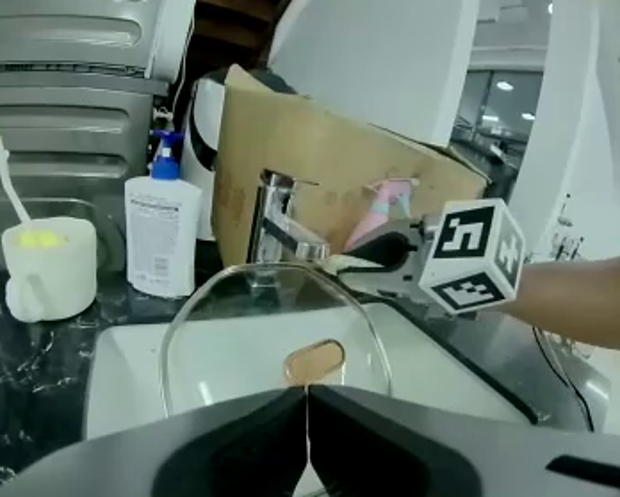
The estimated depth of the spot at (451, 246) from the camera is 22.5 cm.
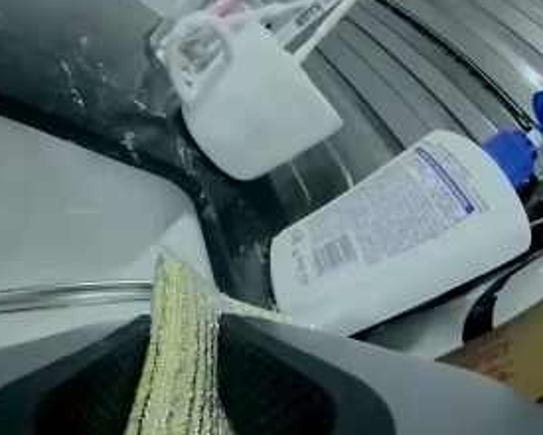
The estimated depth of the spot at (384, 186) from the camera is 18.0 cm.
